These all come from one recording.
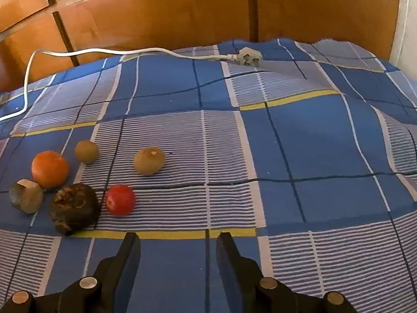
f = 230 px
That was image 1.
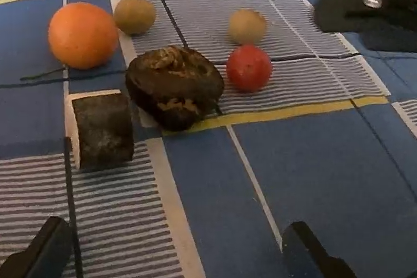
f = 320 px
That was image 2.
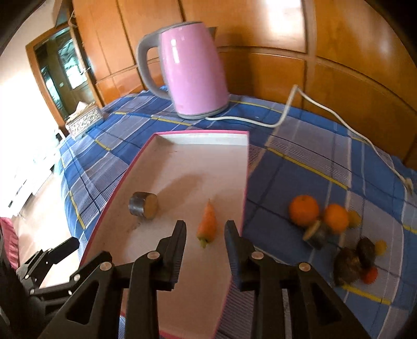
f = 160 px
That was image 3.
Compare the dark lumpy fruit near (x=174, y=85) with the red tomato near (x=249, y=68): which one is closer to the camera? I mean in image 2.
dark lumpy fruit

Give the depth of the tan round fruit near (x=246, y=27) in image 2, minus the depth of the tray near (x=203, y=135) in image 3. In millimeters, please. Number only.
-86

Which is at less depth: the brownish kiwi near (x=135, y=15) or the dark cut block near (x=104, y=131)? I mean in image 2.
dark cut block

